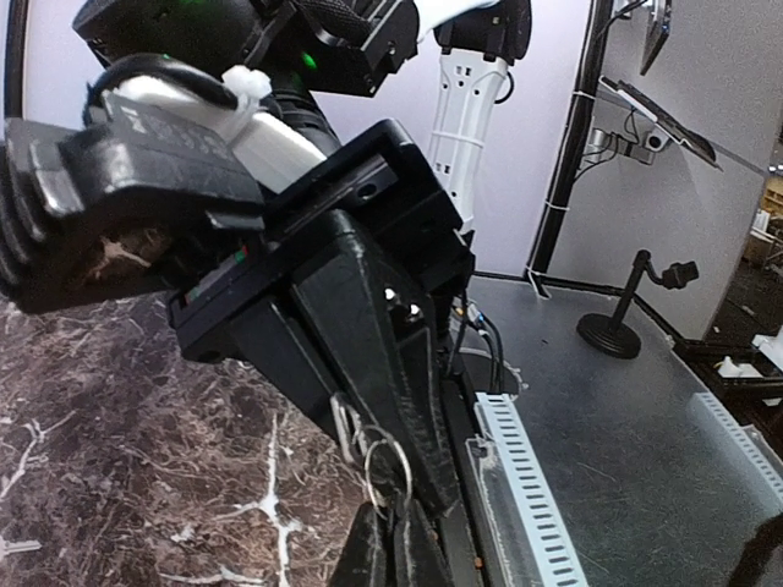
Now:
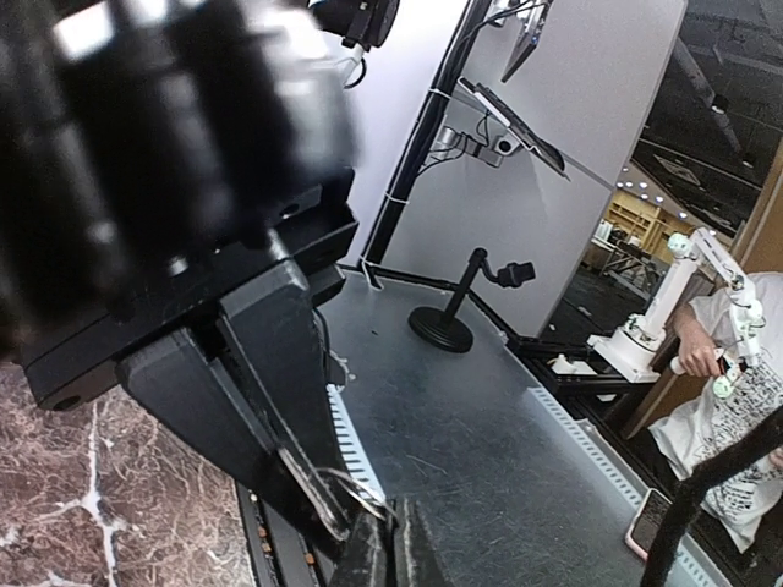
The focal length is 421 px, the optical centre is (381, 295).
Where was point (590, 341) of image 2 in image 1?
[755, 342]
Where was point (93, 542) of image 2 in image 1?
[268, 541]
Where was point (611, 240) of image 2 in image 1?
[769, 230]
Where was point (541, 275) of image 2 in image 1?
[704, 274]
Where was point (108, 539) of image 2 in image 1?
[283, 539]
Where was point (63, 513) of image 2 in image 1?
[240, 514]
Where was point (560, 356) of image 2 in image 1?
[727, 358]
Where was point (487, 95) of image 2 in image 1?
[630, 92]
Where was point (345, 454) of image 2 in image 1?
[518, 460]
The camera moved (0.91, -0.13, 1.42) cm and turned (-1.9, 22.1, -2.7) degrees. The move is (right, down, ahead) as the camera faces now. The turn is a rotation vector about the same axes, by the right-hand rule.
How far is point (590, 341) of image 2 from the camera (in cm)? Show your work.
Same point in image 1: (755, 342)
Lens distortion: too large to triangulate
Depth by eye ≈ 85.4 cm
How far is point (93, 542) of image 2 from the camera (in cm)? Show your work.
Same point in image 1: (268, 541)
Lens distortion: too large to triangulate
Depth by eye ≈ 19.5 cm
